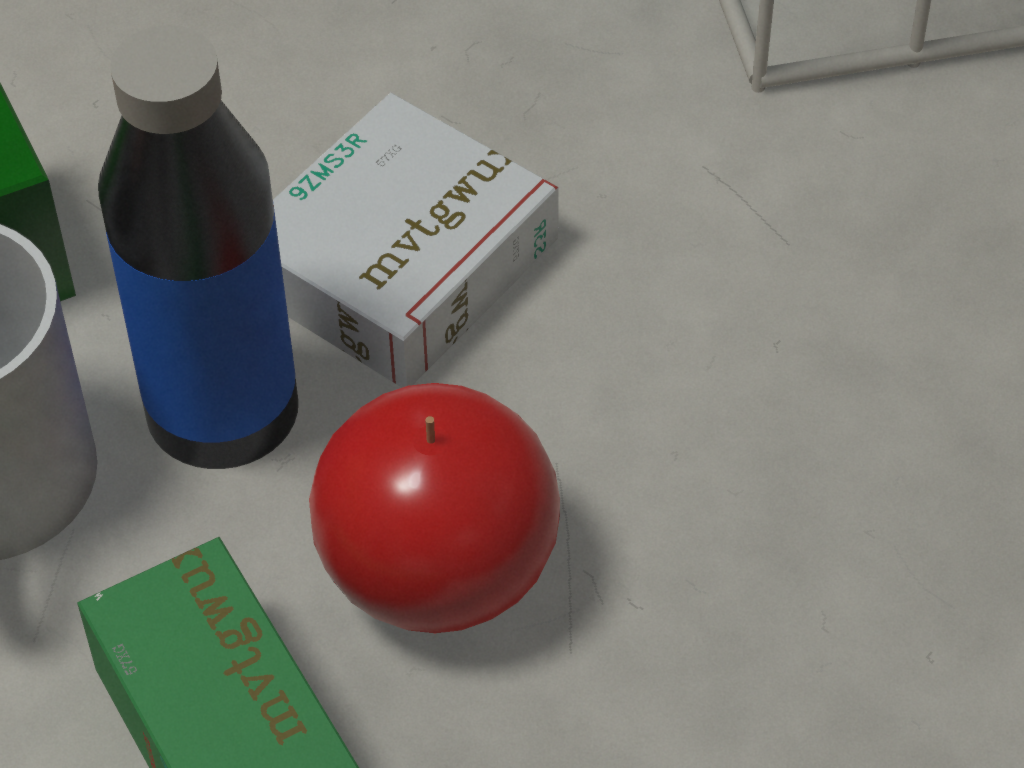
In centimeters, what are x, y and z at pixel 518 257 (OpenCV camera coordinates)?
(0.2, -4.3, 84.6)

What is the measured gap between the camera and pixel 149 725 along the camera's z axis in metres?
0.704

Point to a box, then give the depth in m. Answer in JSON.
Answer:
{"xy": [407, 237], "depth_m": 0.830}

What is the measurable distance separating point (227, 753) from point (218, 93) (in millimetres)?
187

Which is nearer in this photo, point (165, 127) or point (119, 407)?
point (165, 127)

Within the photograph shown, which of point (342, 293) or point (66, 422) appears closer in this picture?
point (66, 422)

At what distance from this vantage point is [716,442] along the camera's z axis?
813 mm

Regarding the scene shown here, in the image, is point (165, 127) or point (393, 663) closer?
point (165, 127)

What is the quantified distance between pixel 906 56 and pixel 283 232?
0.805 ft

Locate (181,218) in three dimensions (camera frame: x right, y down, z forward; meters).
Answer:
(-0.096, -0.048, 0.714)

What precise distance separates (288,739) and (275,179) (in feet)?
0.833

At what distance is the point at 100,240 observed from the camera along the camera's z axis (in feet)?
2.847

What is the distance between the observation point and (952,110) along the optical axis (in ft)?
2.960

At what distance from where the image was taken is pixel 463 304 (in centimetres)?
82.8

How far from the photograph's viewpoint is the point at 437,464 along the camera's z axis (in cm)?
72.3

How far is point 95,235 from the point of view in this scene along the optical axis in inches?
34.22

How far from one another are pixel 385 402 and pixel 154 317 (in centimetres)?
7.5

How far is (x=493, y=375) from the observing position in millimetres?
830
